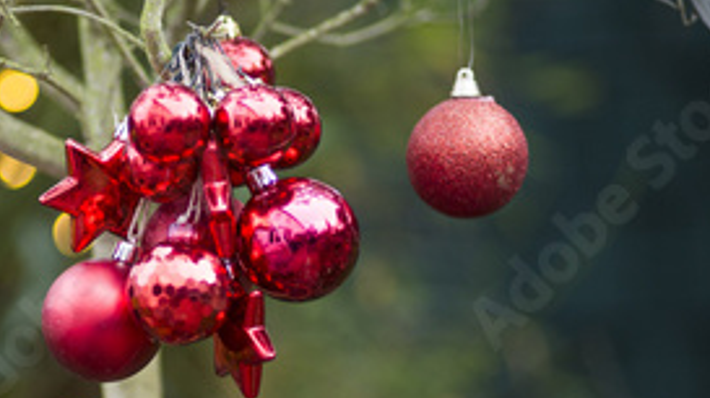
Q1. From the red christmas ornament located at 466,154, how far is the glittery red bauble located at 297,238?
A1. roughly 119mm

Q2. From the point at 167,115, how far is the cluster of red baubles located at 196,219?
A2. roughly 63mm

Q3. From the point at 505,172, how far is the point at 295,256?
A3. roughly 138mm

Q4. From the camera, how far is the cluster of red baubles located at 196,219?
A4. roughly 942mm

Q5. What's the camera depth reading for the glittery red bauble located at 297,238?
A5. roughly 919mm

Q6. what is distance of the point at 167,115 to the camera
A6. roughly 904mm

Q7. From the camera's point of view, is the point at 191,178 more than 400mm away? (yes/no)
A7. yes

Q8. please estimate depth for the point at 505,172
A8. roughly 985mm

